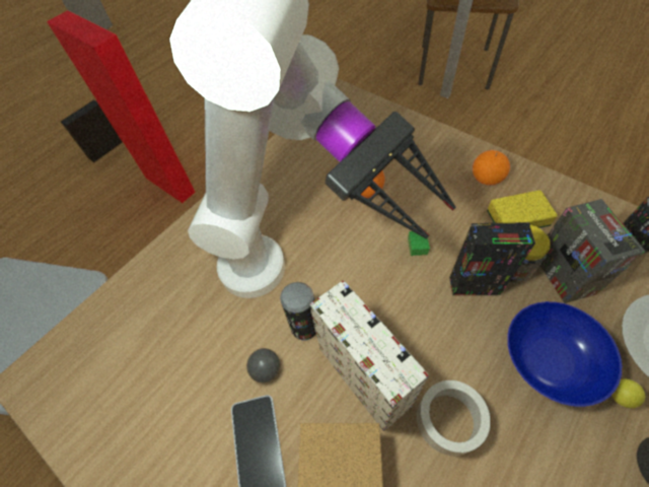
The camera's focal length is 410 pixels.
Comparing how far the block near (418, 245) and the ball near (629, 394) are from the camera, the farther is the block.
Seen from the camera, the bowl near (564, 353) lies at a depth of 693 mm.
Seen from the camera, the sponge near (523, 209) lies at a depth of 821 mm.
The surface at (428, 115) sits 2263 mm from the camera.
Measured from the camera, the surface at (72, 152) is 2275 mm away.
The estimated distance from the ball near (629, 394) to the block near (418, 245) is 402 mm.
